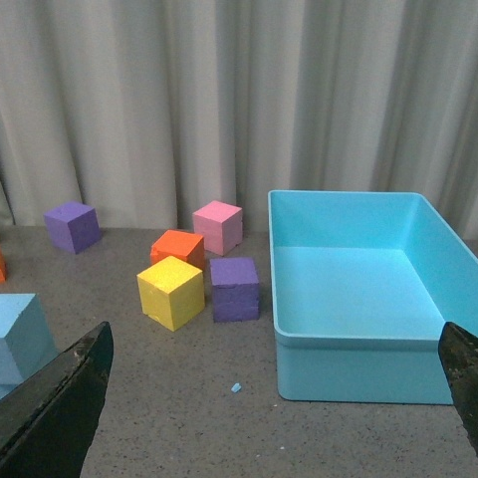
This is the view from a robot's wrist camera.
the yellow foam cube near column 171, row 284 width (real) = 9.4 centimeters
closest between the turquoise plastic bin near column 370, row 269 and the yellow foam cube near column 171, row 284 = the yellow foam cube
